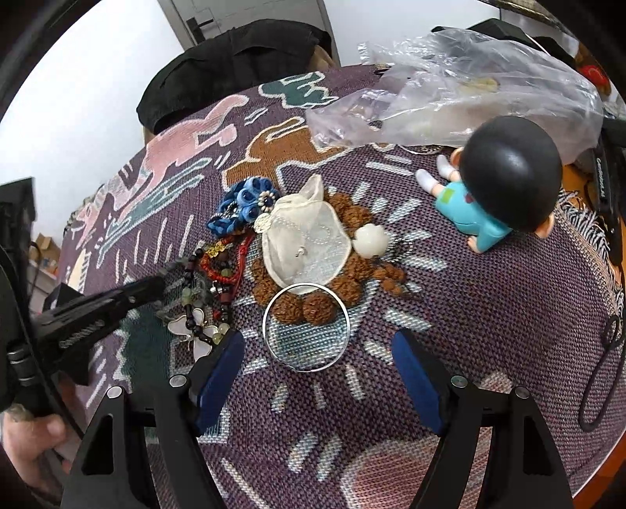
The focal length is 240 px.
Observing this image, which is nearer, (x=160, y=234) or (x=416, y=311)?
(x=416, y=311)

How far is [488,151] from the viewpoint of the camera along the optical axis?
0.081m

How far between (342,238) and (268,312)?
6.5 cm

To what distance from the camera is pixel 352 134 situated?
163mm

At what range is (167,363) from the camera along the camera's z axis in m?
0.149

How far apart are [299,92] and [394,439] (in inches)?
15.96

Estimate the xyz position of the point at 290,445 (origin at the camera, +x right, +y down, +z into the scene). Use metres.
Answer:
(-0.014, 0.096, 0.106)

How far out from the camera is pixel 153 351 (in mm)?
157

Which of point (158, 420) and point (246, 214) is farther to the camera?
point (246, 214)

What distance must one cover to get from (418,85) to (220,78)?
50.0 centimetres

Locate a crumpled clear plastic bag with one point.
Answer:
(450,94)

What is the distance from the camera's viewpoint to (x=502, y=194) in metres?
0.084

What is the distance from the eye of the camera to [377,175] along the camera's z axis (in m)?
0.183

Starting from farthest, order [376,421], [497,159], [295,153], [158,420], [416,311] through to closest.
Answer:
[295,153]
[416,311]
[376,421]
[497,159]
[158,420]

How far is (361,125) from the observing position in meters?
0.153

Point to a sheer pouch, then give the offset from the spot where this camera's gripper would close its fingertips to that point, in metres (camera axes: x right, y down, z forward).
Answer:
(305,243), offset (-0.008, -0.052, 0.015)

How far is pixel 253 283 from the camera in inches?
6.43

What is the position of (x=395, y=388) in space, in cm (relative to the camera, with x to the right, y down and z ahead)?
(4.1, 6.2, 11.1)

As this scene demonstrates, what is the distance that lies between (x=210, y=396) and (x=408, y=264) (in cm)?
12.7

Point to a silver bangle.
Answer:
[306, 328]
